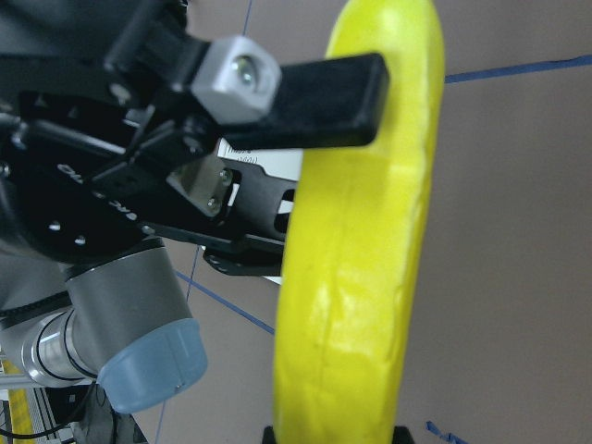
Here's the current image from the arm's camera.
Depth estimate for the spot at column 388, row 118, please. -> 12.2 centimeters
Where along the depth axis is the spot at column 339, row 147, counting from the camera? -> 11.8 centimeters
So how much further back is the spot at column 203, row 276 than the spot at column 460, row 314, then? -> 47.3 centimeters
